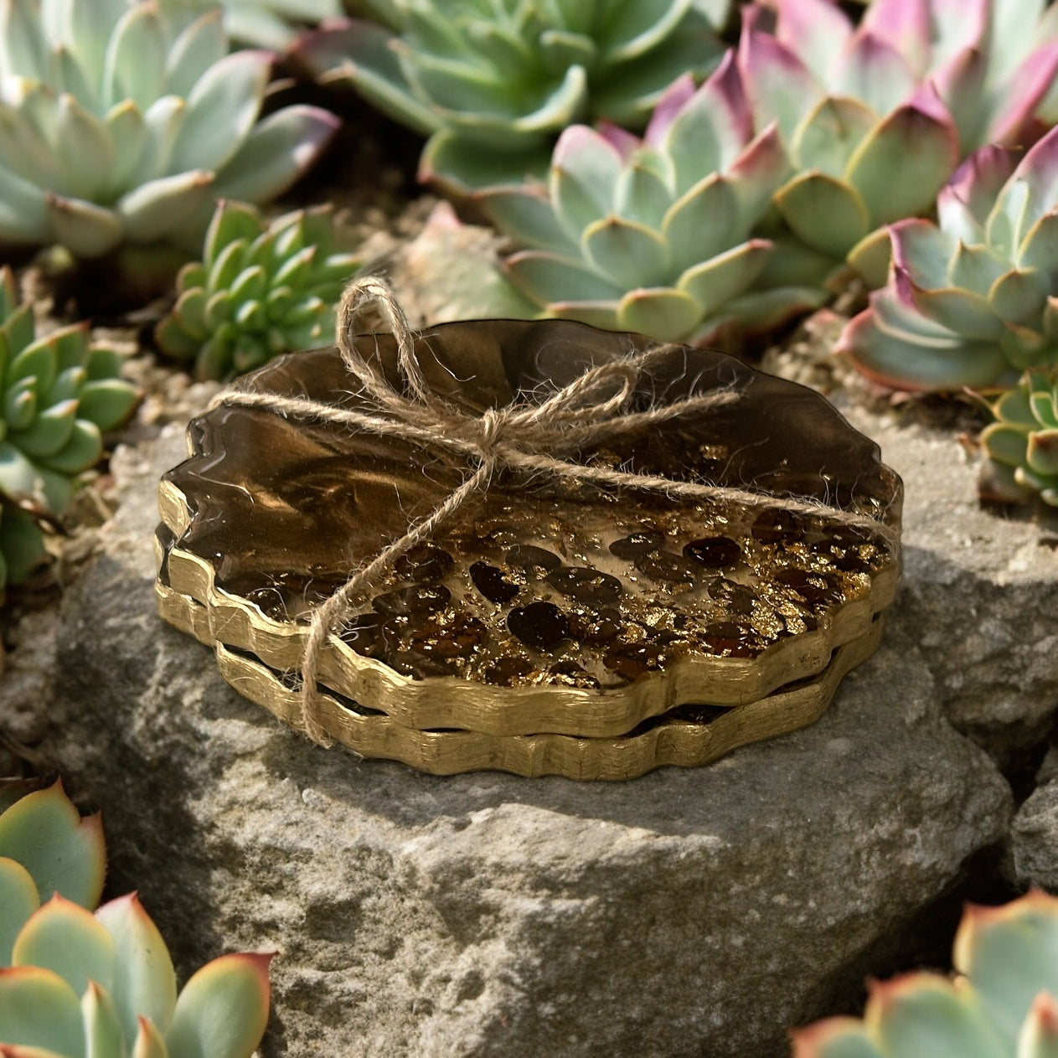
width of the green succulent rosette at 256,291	38 millimeters.
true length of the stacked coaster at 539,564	105 millimeters.
